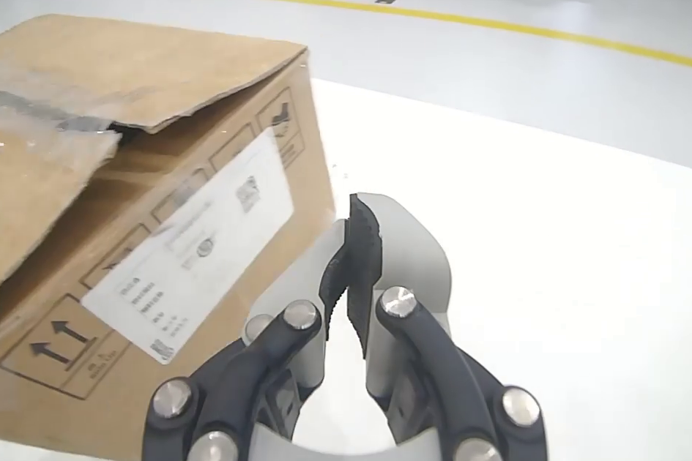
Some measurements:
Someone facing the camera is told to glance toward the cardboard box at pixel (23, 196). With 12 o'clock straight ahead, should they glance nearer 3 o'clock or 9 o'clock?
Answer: 3 o'clock
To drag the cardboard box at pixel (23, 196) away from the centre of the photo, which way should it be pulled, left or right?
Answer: left
